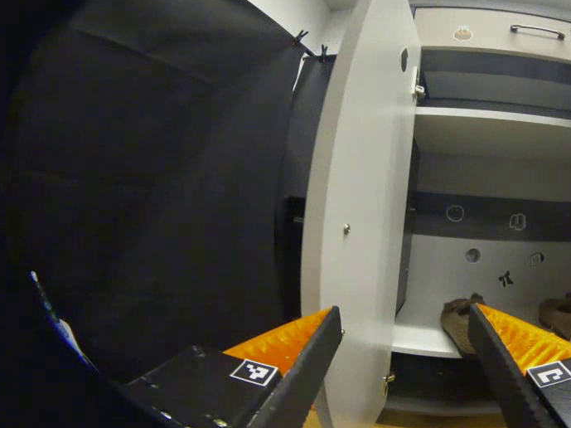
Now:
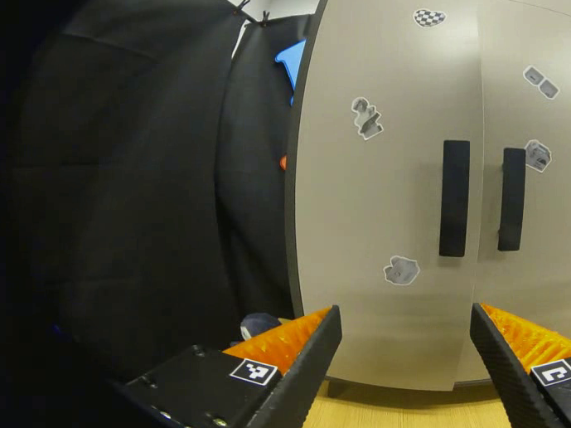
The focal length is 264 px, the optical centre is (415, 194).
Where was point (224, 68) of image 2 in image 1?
[285, 102]
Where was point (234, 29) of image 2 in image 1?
[294, 61]
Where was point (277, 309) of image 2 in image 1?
hidden
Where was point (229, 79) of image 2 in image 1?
[291, 114]
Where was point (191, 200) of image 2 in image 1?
[250, 229]
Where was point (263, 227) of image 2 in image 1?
hidden
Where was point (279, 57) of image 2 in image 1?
hidden
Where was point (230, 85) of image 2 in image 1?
[292, 121]
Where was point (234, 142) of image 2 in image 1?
[295, 177]
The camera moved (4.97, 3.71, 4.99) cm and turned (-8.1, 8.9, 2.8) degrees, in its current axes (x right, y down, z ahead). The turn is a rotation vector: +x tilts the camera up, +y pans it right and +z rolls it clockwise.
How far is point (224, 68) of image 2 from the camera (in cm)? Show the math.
Match in image 1: (285, 102)
Lens distortion: too large to triangulate
Estimated depth ~ 60.4 cm
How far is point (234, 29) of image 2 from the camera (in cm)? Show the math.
Match in image 1: (294, 61)
Lens distortion: too large to triangulate
Estimated depth ~ 58.6 cm
